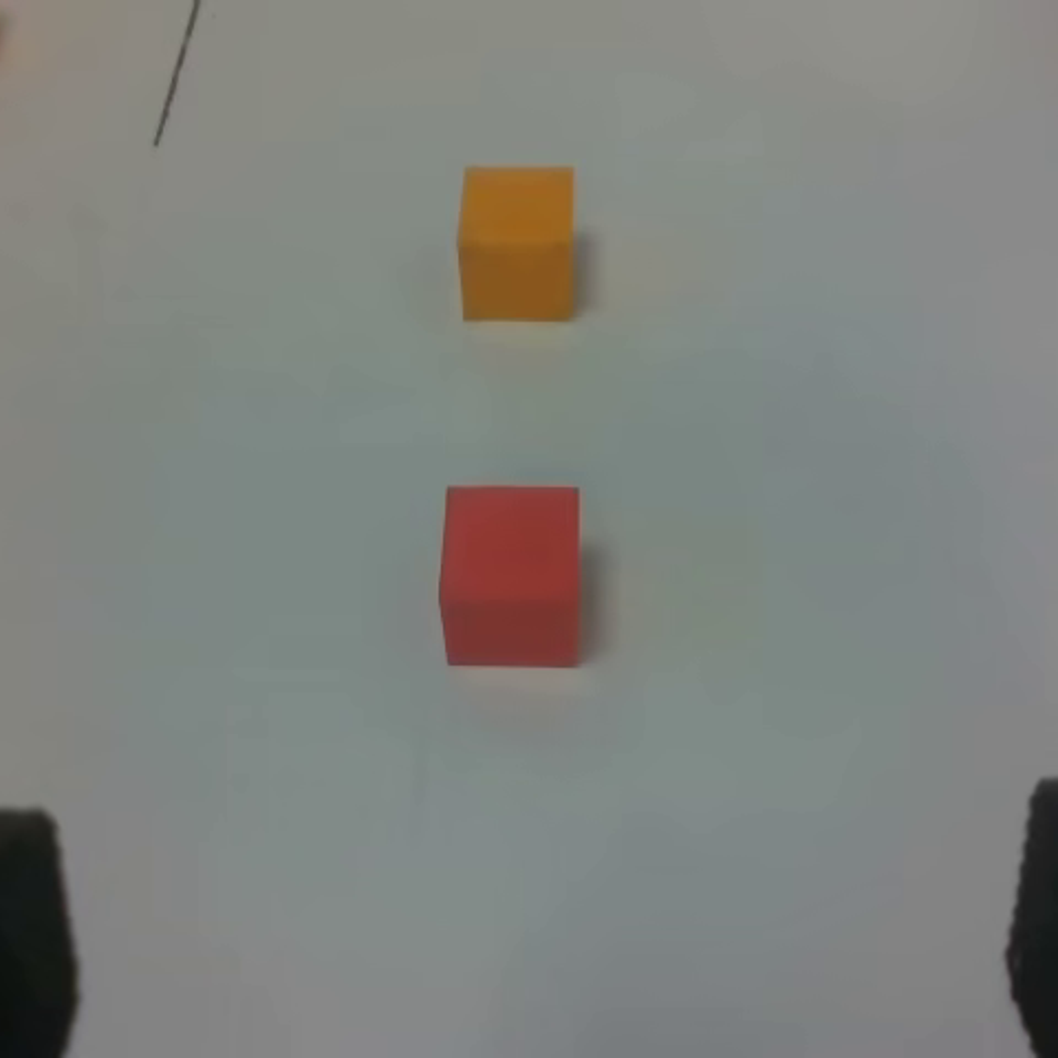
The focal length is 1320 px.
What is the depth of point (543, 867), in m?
0.376
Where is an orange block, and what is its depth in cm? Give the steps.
Location: (516, 243)
Endpoints: (517, 168), (517, 320)
Span in the image = 320 - 168 = 152 px
Real span ≈ 5.5 cm
Depth = focal length * real span / span in the image = 1320 * 5.5 / 152 = 47.8 cm
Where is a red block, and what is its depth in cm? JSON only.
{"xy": [512, 576], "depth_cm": 38.8}
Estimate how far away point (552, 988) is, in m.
0.356
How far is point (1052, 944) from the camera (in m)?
0.113
